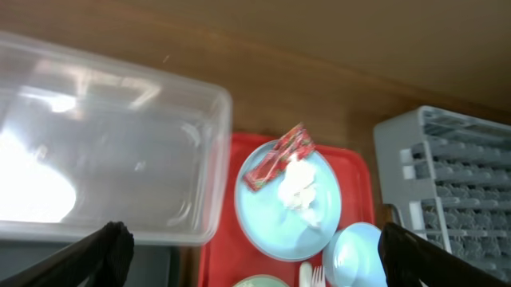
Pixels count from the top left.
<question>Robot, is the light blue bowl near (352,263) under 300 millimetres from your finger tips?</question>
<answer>No</answer>
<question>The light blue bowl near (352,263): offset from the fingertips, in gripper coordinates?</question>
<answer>Right 159 millimetres, down 290 millimetres, forward 223 millimetres</answer>
